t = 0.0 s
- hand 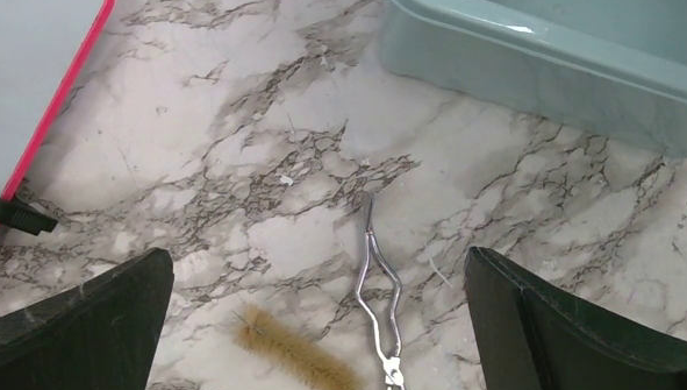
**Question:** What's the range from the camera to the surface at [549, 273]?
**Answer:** It's roughly 0.353 meters from the lens.

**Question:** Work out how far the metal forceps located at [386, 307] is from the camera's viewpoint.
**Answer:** Depth: 0.338 meters.

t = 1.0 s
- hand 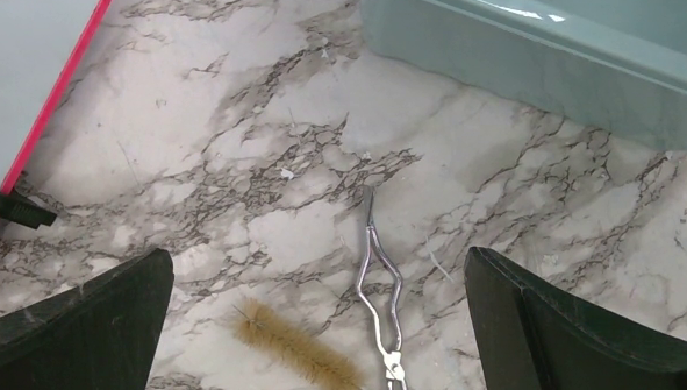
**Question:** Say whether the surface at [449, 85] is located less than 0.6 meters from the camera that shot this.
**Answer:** yes

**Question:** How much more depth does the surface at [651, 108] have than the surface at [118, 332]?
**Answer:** That's about 0.159 meters.

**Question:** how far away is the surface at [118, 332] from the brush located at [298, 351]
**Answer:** Around 0.214 meters.

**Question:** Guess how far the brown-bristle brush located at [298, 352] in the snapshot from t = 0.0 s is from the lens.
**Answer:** Maybe 0.309 meters.

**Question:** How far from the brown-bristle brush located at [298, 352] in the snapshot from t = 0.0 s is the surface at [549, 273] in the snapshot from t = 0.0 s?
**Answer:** approx 0.182 meters

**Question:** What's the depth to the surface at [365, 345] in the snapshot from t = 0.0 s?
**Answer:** I'd say 0.335 meters.

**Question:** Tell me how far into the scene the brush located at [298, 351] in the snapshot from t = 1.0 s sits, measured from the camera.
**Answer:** Roughly 0.314 meters.

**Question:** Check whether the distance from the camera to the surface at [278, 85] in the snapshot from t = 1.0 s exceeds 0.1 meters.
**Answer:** yes

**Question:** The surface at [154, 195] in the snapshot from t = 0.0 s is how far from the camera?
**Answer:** About 0.329 meters from the camera.

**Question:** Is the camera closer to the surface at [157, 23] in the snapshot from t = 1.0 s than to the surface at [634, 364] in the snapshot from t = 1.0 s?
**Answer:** no

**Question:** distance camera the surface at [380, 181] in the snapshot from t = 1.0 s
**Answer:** The camera is 0.343 meters from the surface at [380, 181] in the snapshot from t = 1.0 s.

